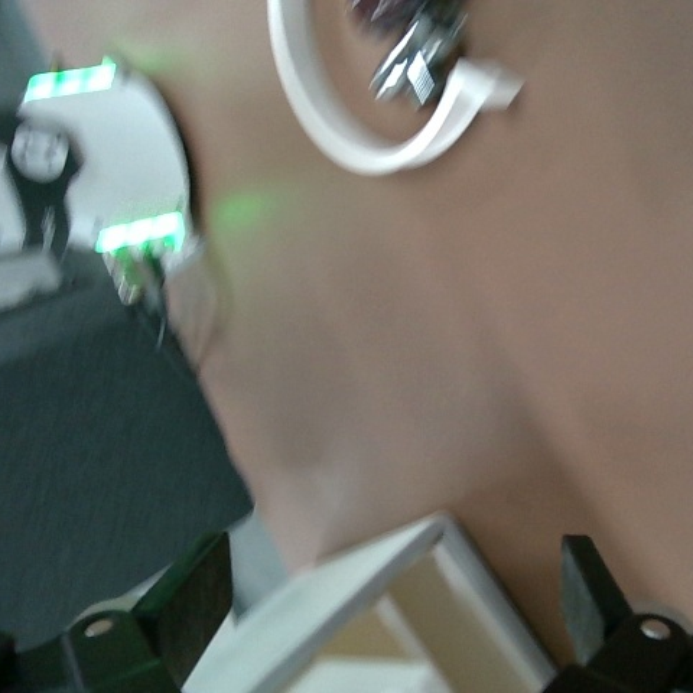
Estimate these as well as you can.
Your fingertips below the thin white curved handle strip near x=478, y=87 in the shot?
yes
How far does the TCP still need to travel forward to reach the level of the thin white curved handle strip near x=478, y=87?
121 millimeters
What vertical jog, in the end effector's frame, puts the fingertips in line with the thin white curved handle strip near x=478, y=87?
181 millimeters up
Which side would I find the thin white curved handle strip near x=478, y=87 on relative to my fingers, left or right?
right
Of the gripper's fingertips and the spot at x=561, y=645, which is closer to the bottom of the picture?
the spot at x=561, y=645
